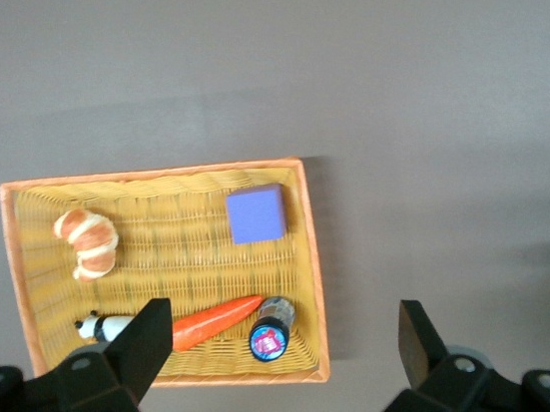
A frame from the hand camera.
The approach depth from the fingertips to the croissant is about 13.1 inches.
Distance from the claw tips to the purple cube is estimated at 12.0 inches.
I need to move sideways to line up with the croissant, and the move is 10.7 inches left.
Looking through the camera, the basket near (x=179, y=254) is about 21.3 inches away.
